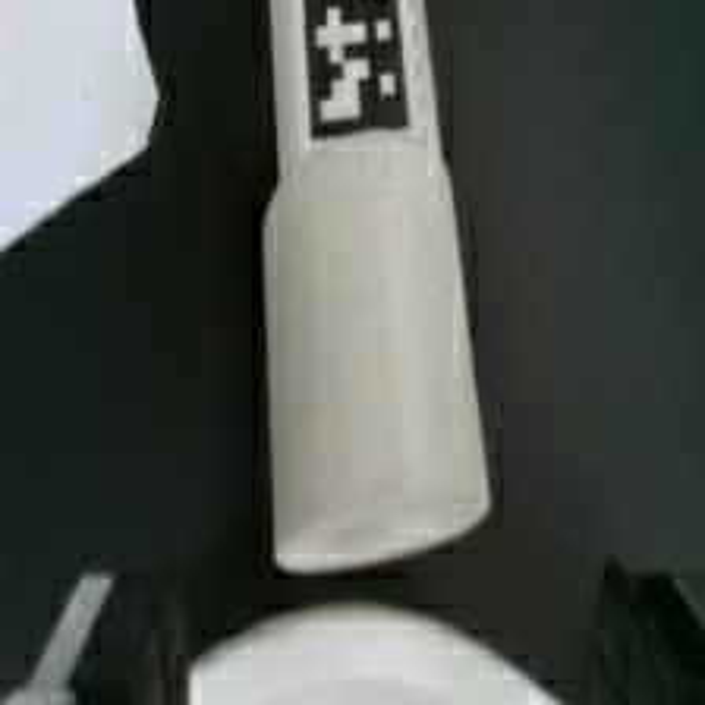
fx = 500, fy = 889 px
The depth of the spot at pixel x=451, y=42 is 14.2 centimetres.
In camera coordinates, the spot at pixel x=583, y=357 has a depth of 13.5 centimetres.
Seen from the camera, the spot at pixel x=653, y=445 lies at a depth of 13.4 centimetres.
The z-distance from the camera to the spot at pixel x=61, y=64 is 13.2 centimetres.
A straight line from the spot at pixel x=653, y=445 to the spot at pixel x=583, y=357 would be 2.2 centimetres long.
